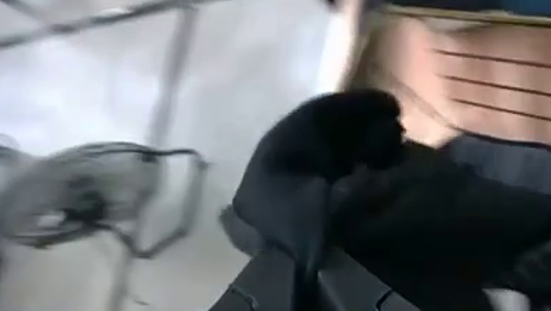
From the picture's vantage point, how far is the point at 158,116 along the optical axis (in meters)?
2.02

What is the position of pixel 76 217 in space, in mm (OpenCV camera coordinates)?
(-646, 201, 1440)

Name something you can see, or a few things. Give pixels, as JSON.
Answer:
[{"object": "black cloth", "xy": [328, 192]}]

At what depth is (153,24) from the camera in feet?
7.37

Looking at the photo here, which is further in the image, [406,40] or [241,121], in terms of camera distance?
[241,121]

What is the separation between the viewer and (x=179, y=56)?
2.06 m

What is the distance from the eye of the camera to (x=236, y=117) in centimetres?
173.6

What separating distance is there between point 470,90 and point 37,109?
9.184ft

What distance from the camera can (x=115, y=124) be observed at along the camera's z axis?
2177mm

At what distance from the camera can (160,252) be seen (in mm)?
1747

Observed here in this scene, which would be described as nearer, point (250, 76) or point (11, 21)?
point (250, 76)

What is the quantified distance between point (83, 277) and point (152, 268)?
45.7 centimetres

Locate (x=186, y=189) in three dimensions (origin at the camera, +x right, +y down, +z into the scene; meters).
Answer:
(-0.352, 0.134, 1.770)

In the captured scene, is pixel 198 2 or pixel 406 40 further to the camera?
pixel 198 2

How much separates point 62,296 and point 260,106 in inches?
50.83

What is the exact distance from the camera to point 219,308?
67mm

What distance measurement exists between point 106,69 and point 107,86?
11.3cm

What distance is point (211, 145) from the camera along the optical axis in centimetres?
177.0
